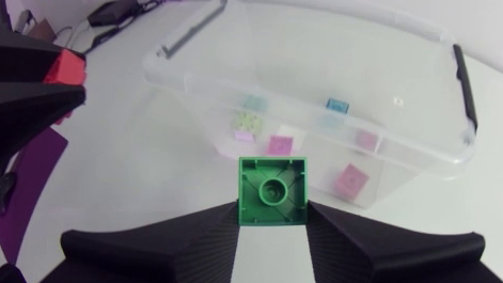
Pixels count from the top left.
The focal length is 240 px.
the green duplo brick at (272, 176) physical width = 31 mm
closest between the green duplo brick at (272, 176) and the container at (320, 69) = The green duplo brick
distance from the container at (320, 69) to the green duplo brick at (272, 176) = 240 mm
